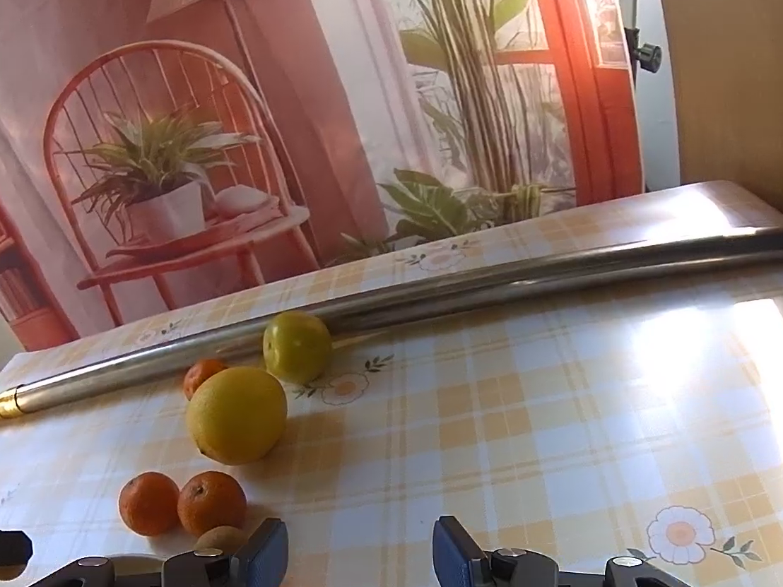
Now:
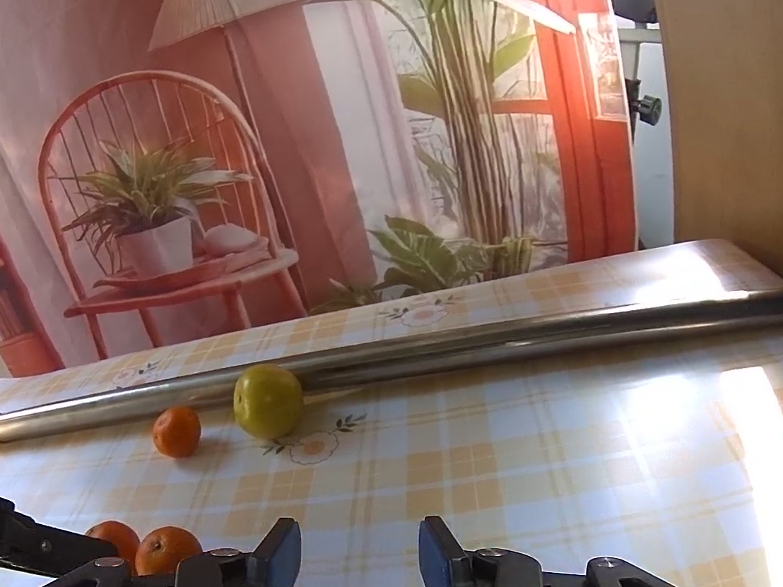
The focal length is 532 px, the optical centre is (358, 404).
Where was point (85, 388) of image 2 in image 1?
[108, 351]
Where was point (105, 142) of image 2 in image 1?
[110, 113]
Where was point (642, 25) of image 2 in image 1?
out of view
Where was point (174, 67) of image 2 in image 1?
[175, 36]
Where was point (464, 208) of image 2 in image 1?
[472, 158]
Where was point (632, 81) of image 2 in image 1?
[631, 30]
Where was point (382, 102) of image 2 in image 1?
[385, 59]
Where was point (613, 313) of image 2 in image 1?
[625, 250]
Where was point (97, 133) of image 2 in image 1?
[101, 105]
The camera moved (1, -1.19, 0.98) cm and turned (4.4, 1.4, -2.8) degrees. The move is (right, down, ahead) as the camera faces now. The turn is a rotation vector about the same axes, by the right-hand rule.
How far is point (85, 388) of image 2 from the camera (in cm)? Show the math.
Match in image 1: (108, 351)
Lens distortion: too large to triangulate
Estimated depth ≈ 49.8 cm
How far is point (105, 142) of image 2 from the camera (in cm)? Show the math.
Match in image 1: (110, 113)
Lens distortion: too large to triangulate
Estimated depth ≈ 66.5 cm
